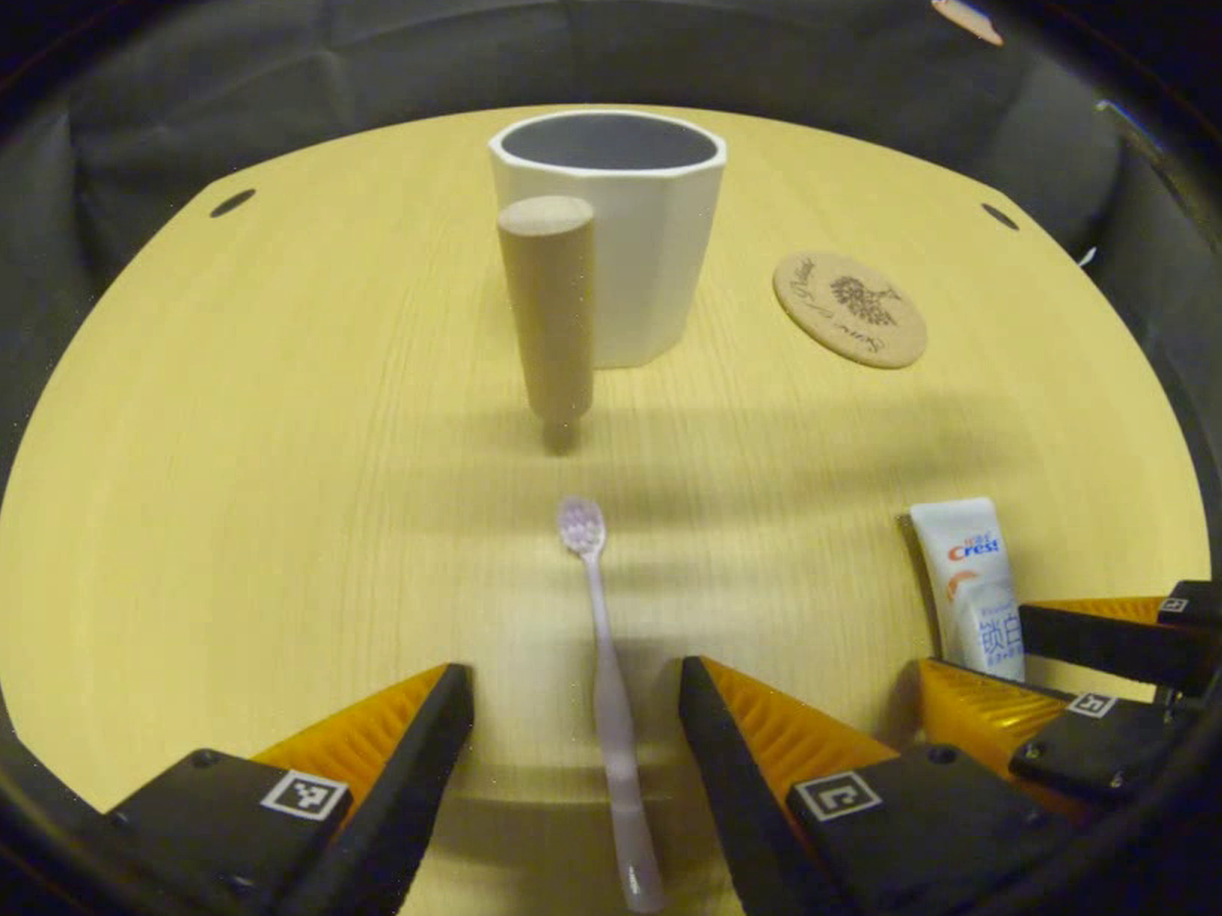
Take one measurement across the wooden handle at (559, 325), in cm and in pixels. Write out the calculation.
Real size ≈ 2.0 cm
Opposite edges: (515, 325), (593, 325)
Apparent size = 593 - 515 = 78 px
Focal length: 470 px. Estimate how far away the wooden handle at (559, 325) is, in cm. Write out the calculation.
Depth = focal length · real size / apparent size = 470 · 2.0 / 78 = 12.1 cm
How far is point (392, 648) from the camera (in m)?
0.154
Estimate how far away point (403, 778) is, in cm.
7.9
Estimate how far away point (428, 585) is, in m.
0.164
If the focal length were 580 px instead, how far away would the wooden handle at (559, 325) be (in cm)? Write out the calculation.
Depth = focal length · real size / apparent size = 580 · 2.0 / 78 = 14.9 cm
